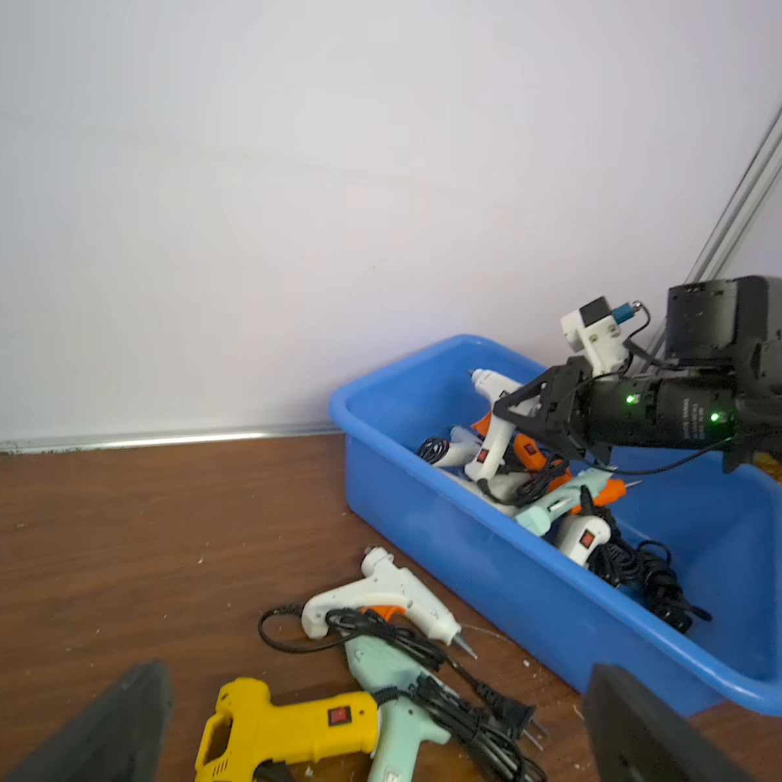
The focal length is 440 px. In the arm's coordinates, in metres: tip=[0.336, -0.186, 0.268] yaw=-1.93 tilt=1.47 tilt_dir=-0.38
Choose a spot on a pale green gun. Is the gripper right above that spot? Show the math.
Pale green gun: pixel (564, 496)
Where the gripper would land: below the picture
Gap right in the picture ≈ 0.221 m
Gap up in the picture ≈ 0.266 m
Picture right, in the arm's axes = (cos(yaw), sin(yaw)) = (cos(-1.93), sin(-1.93)) = (-0.352, -0.936)
Picture up, in the arm's axes = (-sin(yaw), cos(yaw)) = (0.936, -0.352)
Move = gap right · picture right + gap up · picture up = 0.221 · (-0.352, -0.936) + 0.266 · (0.936, -0.352) = (0.171, -0.300) m
New position = tip + move = (0.336, -0.186) + (0.171, -0.300) = (0.507, -0.486) m
Distance to move = √(0.171² + (-0.300)²) = 0.345 m
Lined up (within 0.02 m)? 0.345 ≥ 0.02, so no
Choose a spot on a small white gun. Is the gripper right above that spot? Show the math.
Small white gun: pixel (580, 539)
Where the gripper would land: below the picture
Gap right in the picture ≈ 0.221 m
Gap up in the picture ≈ 0.221 m
Picture right, in the arm's axes = (cos(yaw), sin(yaw)) = (cos(-1.93), sin(-1.93)) = (-0.352, -0.936)
Picture up, in the arm's axes = (-sin(yaw), cos(yaw)) = (0.936, -0.352)
Move = gap right · picture right + gap up · picture up = 0.221 · (-0.352, -0.936) + 0.221 · (0.936, -0.352) = (0.129, -0.285) m
New position = tip + move = (0.336, -0.186) + (0.129, -0.285) = (0.465, -0.471) m
Distance to move = √(0.129² + (-0.285)²) = 0.313 m
Lined up (within 0.02 m)? 0.313 ≥ 0.02, so no
